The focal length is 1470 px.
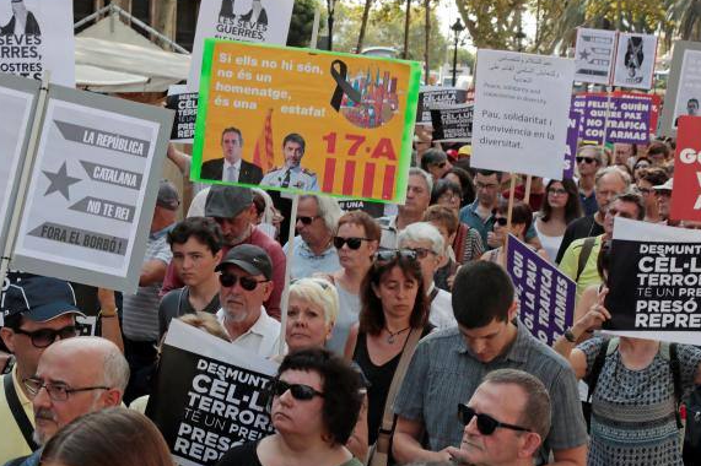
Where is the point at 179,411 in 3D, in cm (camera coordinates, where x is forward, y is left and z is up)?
(558, 65, -68)

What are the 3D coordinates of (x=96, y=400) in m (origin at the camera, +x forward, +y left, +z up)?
(4.80, 0.83, -0.55)

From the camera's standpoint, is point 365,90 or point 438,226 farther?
point 438,226

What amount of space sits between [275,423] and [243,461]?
0.17m

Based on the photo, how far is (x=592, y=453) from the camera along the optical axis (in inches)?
254

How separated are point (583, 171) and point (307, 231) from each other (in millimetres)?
6052

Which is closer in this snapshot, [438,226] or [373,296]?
[373,296]

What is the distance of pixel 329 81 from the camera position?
7087 millimetres

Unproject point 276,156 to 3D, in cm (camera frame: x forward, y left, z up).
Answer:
(704, 35, 37)

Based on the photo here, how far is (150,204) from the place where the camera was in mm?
5859

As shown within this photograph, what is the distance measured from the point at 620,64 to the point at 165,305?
56.1ft

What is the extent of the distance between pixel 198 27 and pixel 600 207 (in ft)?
11.9

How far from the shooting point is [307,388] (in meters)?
4.86

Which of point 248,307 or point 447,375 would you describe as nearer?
point 447,375

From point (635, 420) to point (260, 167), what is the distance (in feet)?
6.90

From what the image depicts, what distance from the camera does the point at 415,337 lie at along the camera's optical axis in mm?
6637

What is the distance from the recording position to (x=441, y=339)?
5.80 meters

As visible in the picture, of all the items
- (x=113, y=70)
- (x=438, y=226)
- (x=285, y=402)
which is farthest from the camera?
(x=113, y=70)

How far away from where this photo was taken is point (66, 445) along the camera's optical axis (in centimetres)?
374

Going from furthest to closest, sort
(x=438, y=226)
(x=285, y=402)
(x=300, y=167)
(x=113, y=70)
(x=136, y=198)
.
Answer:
(x=113, y=70) → (x=438, y=226) → (x=300, y=167) → (x=136, y=198) → (x=285, y=402)

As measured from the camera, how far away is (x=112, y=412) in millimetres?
3904

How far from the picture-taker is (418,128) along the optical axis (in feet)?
62.6

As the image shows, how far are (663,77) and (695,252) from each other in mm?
63950
